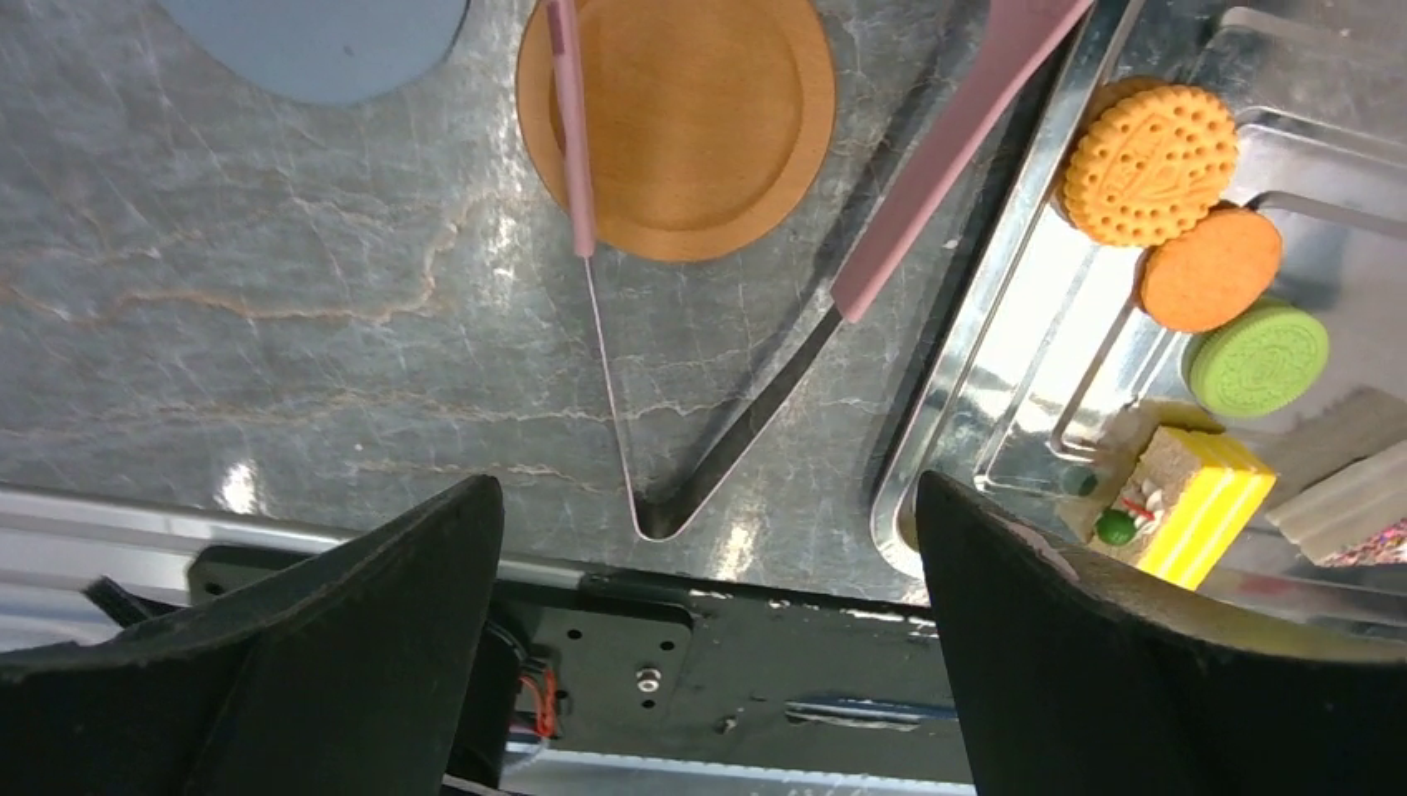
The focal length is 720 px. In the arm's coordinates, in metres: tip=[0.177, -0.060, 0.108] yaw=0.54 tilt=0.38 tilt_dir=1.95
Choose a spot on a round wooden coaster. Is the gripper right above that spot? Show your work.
Round wooden coaster: pixel (710, 75)
Going straight down, the gripper lands at: (688, 305)
Gap right in the picture: about 0.008 m
Gap up in the picture: about 0.071 m
Picture right, in the arm's axes = (cos(yaw), sin(yaw)) = (cos(0.54), sin(0.54)) = (0.858, 0.514)
Picture up, in the arm's axes = (-sin(yaw), cos(yaw)) = (-0.514, 0.858)
Move = gap right * picture right + gap up * picture up = 0.008 * (0.858, 0.514) + 0.071 * (-0.514, 0.858) = (-0.030, 0.065) m
Goal = tip + move = (0.177, -0.060) + (-0.030, 0.065) = (0.147, 0.005) m
Distance to move = sqrt((-0.030)^2 + 0.065^2) = 0.072 m
Lined up (within 0.02 m)? 0.072 >= 0.02, so no
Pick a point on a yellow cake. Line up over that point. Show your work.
Yellow cake: pixel (1198, 485)
Going straight down, the gripper lands at: (688, 305)
Gap right in the picture: about 0.182 m
Gap up in the picture: about -0.064 m
Picture right, in the arm's axes = (cos(yaw), sin(yaw)) = (cos(0.54), sin(0.54)) = (0.858, 0.514)
Picture up, in the arm's axes = (-sin(yaw), cos(yaw)) = (-0.514, 0.858)
Move = gap right * picture right + gap up * picture up = 0.182 * (0.858, 0.514) + (-0.064) * (-0.514, 0.858) = (0.189, 0.039) m
Goal = tip + move = (0.177, -0.060) + (0.189, 0.039) = (0.366, -0.021) m
Distance to move = sqrt(0.189^2 + 0.039^2) = 0.193 m
Lined up already (within 0.02 m)? 0.193 >= 0.02, so no
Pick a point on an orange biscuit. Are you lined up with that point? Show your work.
Orange biscuit: pixel (1208, 272)
Going straight down, the gripper lands at: (688, 305)
Gap right in the picture: about 0.172 m
Gap up in the picture: about 0.011 m
Picture right, in the arm's axes = (cos(yaw), sin(yaw)) = (cos(0.54), sin(0.54)) = (0.858, 0.514)
Picture up, in the arm's axes = (-sin(yaw), cos(yaw)) = (-0.514, 0.858)
Move = gap right * picture right + gap up * picture up = 0.172 * (0.858, 0.514) + 0.011 * (-0.514, 0.858) = (0.142, 0.098) m
Goal = tip + move = (0.177, -0.060) + (0.142, 0.098) = (0.319, 0.038) m
Distance to move = sqrt(0.142^2 + 0.098^2) = 0.173 m
Lined up (within 0.02 m)? 0.173 >= 0.02, so no
